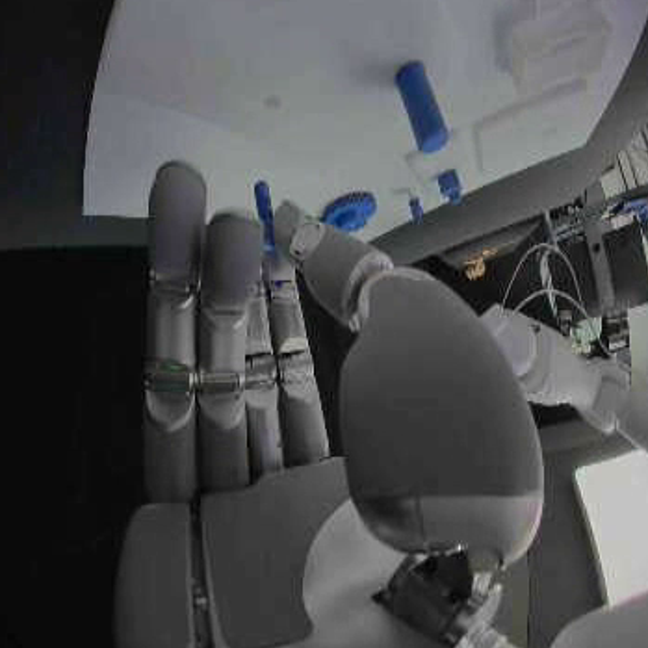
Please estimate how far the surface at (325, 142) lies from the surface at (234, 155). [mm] 63 mm.
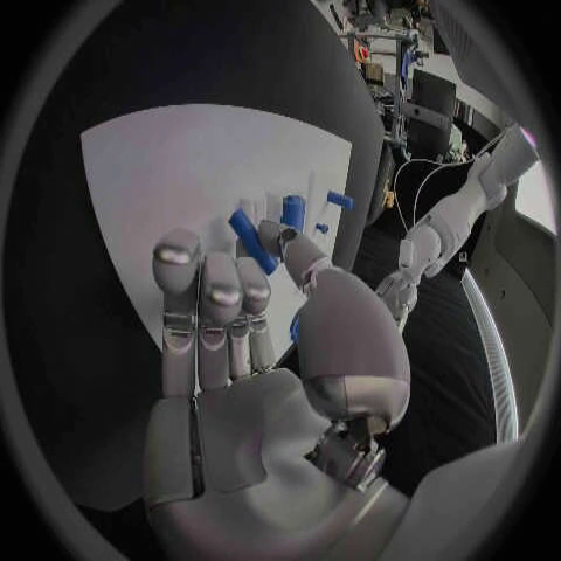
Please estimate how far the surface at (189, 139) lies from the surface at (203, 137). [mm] 11 mm.
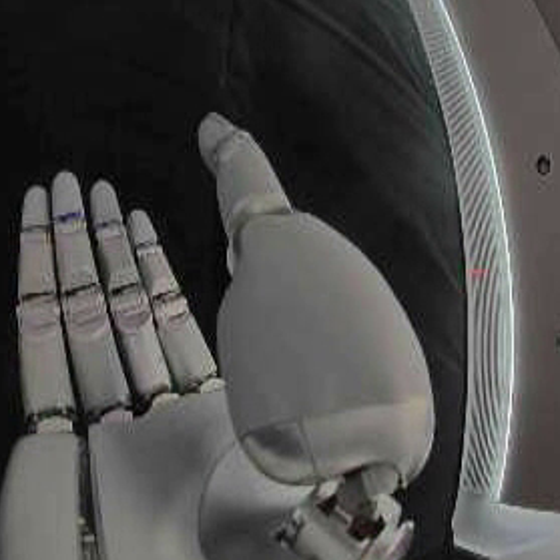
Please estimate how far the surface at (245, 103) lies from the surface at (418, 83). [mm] 1254 mm.
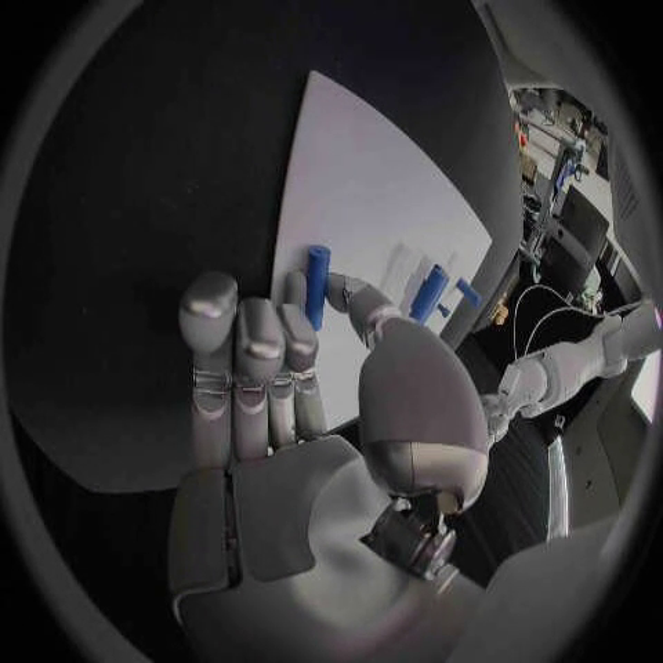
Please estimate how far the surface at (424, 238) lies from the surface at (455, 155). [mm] 75 mm.
